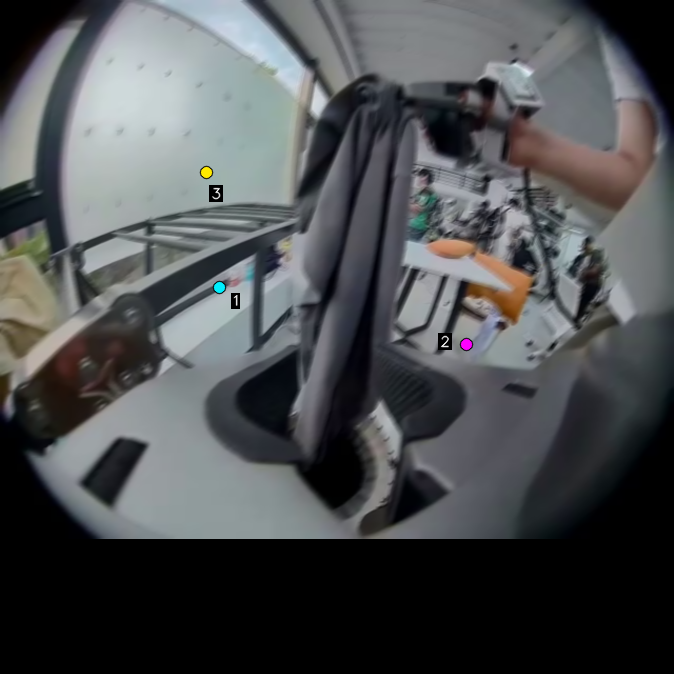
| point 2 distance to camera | 1.09 metres |
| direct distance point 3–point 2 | 2.26 metres |
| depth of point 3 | 0.67 metres |
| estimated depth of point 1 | 0.89 metres |
